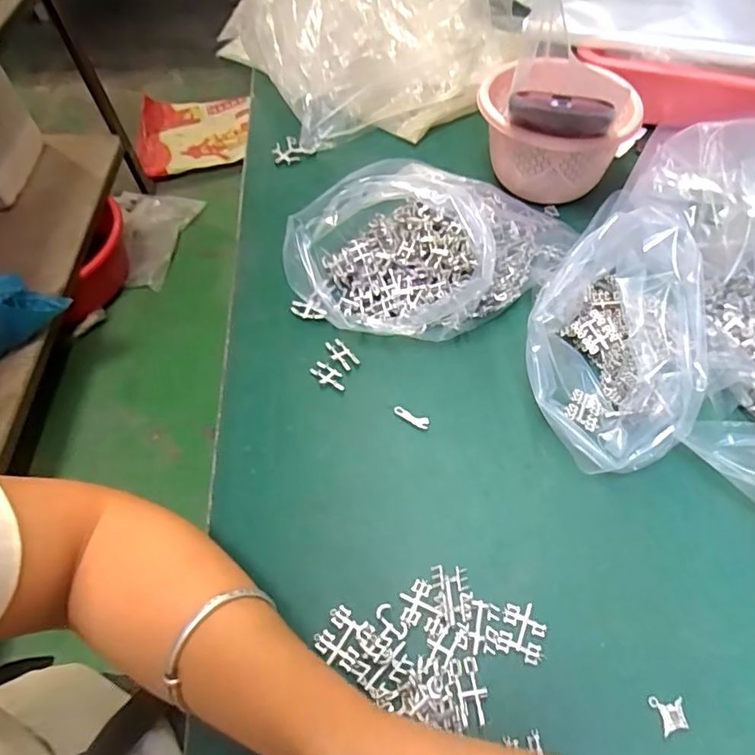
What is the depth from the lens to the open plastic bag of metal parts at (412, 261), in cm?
45.4
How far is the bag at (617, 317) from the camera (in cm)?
37.4
